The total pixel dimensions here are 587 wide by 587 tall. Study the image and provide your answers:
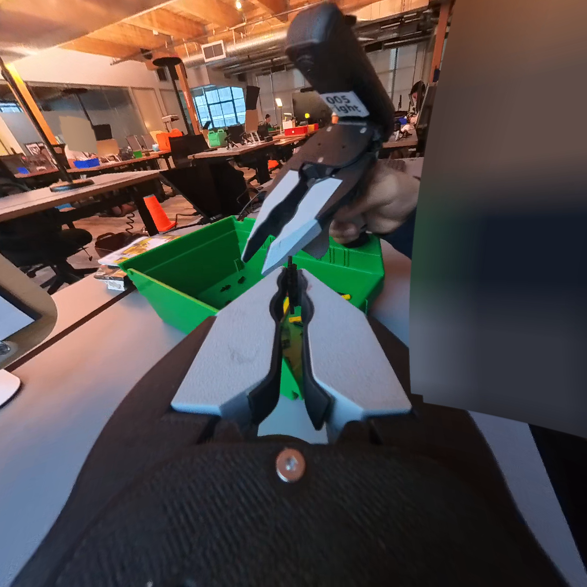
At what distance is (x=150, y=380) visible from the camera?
0.071 m

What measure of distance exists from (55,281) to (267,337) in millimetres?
2595

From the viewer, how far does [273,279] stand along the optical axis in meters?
0.118

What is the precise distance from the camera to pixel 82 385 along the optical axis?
0.978 feet

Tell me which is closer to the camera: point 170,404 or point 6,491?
point 170,404

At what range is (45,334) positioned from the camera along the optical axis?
29.5 cm

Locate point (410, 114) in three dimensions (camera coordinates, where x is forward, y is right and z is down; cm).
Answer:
(310.2, 147.3, -225.9)

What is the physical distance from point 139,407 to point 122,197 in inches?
83.30

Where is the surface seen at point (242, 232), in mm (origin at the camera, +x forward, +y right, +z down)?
(461, -95, -113)

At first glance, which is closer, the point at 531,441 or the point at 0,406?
the point at 531,441

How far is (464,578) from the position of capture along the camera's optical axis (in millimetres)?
37

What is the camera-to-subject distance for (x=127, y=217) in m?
4.068

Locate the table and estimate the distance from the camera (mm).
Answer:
(95,365), 324 mm

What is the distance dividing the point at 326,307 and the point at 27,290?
1.271 feet

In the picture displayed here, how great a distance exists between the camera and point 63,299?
48.2 centimetres

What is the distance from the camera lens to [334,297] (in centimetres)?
10.6

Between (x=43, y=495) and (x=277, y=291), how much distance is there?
28.0cm
